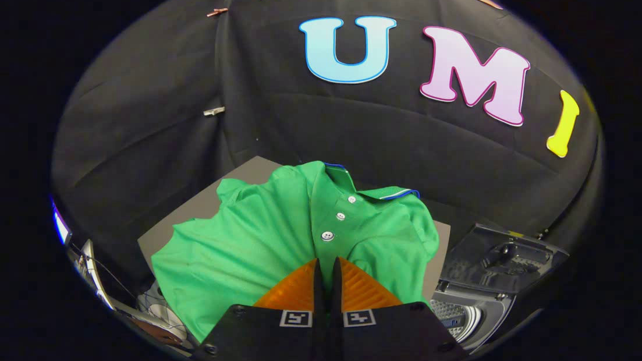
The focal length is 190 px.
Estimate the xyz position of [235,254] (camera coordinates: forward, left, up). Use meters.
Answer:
(0.140, 0.074, -0.072)

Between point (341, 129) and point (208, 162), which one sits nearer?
point (341, 129)

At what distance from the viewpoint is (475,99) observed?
389mm

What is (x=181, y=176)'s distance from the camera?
0.898m

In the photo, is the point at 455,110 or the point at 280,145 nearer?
the point at 455,110

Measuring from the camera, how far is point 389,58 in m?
0.448

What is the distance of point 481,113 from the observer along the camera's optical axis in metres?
0.403

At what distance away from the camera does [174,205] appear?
3.043 ft

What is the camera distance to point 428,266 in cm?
17.6

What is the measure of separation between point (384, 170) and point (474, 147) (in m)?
0.370

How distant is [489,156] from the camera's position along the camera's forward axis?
1.516 ft

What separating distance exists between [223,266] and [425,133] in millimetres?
659

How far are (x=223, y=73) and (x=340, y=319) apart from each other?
1.086m

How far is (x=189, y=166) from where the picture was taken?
91.2cm

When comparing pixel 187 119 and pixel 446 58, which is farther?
pixel 187 119

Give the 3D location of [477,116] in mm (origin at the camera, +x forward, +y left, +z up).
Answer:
(419, -492, 236)

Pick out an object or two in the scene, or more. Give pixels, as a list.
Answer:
- drum (456, 317)
- green shirt (279, 238)
- buttons (326, 236)
- grey worktop (244, 177)

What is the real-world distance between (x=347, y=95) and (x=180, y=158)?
922 mm
